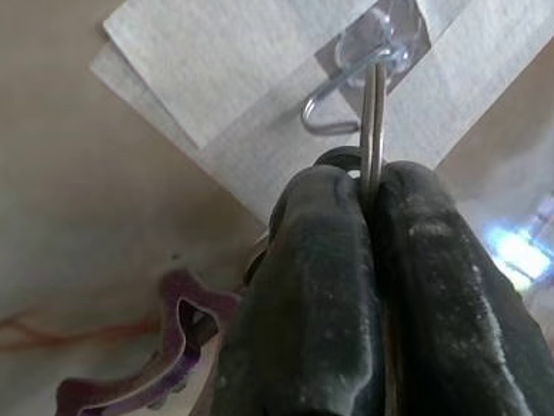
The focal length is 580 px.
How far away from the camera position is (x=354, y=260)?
65 millimetres

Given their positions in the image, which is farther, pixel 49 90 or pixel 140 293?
pixel 140 293

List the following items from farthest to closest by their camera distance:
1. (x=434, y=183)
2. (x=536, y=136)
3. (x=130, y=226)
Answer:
(x=536, y=136), (x=130, y=226), (x=434, y=183)

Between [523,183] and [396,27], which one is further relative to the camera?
[523,183]

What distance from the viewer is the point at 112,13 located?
95mm

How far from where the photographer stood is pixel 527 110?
0.160 metres

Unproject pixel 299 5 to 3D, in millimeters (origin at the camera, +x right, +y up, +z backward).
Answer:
(4, 39, -109)

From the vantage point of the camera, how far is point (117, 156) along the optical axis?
10.9cm

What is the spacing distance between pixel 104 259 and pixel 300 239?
0.064 metres

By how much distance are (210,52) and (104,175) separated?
30mm

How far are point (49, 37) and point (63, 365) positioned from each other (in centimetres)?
7.2

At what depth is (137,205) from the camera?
116mm

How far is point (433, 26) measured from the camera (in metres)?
0.126

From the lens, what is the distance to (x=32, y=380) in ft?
0.422

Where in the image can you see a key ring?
[376, 133]

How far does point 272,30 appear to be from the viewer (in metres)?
0.109

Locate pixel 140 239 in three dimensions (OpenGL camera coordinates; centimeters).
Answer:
(-2.8, -0.6, -12.1)

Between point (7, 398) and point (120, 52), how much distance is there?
7.9cm
